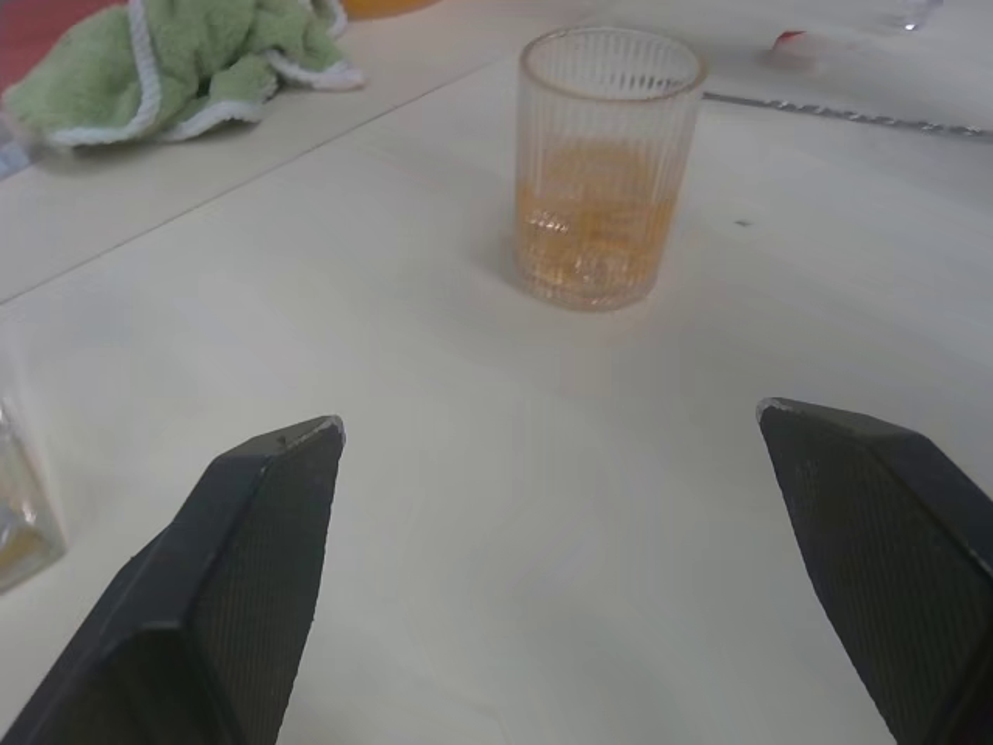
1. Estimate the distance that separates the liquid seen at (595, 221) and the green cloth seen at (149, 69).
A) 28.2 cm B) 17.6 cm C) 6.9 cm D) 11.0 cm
A) 28.2 cm
